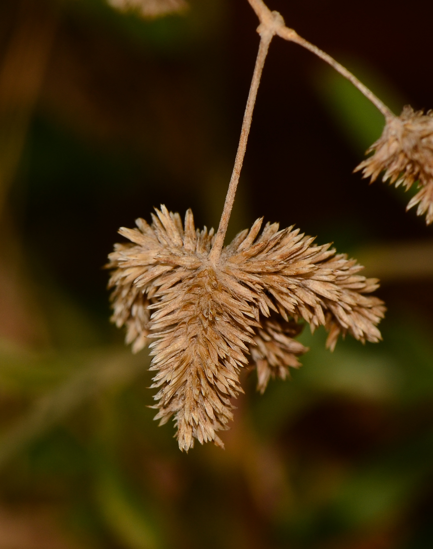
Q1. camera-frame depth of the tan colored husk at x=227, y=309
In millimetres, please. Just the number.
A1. 62

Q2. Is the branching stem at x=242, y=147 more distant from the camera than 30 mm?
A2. Yes.

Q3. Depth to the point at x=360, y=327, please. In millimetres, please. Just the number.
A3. 67

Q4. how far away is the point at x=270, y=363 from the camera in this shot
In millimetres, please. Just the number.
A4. 70

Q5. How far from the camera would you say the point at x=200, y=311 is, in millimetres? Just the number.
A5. 62

